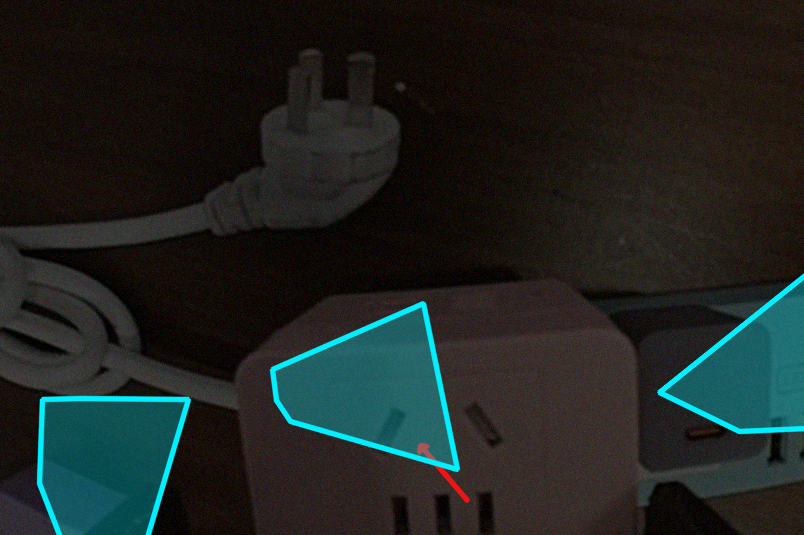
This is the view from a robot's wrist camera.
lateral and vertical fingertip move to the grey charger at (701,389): right 2.1 inches / up 0.0 inches
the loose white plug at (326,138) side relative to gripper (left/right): left
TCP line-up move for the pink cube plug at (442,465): right 0.1 inches / up 0.4 inches
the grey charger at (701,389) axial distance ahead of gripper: 1.1 inches
